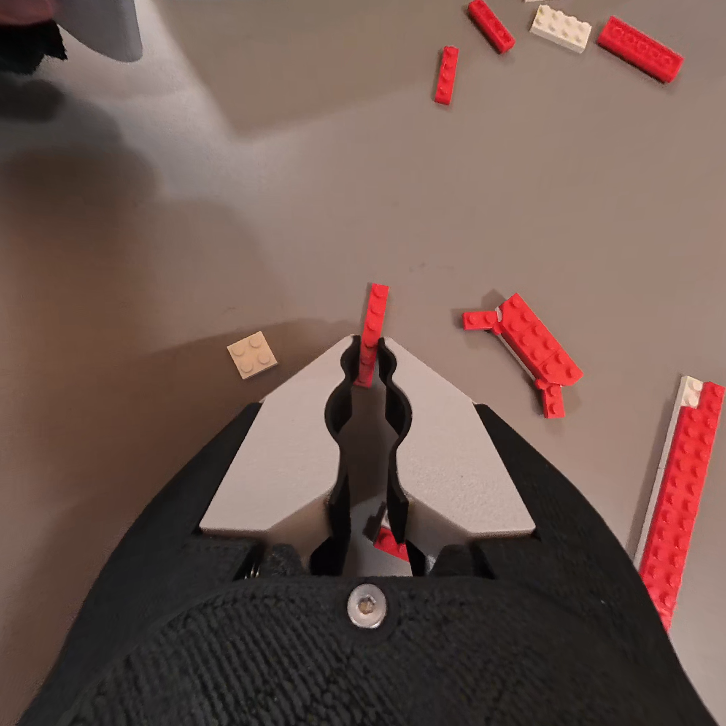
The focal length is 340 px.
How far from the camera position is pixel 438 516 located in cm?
6.5

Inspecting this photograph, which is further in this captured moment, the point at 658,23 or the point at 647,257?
the point at 658,23

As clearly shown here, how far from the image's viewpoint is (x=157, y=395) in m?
0.146

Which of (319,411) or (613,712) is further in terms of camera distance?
(319,411)

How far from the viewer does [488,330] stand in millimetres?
162

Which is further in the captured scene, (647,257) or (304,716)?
(647,257)

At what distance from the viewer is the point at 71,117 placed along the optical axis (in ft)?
0.539

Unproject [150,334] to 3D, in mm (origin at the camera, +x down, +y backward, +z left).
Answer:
(-12, -150, 92)

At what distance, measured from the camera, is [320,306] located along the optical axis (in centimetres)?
15.8

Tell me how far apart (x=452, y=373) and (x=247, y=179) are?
134mm

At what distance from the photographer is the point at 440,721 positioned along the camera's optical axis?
0.039 meters

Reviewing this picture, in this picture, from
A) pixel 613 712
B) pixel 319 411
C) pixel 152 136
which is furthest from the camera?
pixel 152 136

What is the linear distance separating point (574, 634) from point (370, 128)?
0.205 meters

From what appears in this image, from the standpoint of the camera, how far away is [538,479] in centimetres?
7.2

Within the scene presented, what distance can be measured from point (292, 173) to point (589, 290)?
6.25 inches

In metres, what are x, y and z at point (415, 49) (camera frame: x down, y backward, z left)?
(-0.168, -0.186, -0.029)

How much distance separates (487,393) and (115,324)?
0.551ft

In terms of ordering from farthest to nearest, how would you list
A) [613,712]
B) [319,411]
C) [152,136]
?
1. [152,136]
2. [319,411]
3. [613,712]

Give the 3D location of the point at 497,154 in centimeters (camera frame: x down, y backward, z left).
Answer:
(-10.9, -17.9, -7.1)

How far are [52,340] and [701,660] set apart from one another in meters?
0.312

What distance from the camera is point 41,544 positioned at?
0.436 ft

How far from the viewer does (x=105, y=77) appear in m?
0.169

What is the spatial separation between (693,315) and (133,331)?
0.888 feet
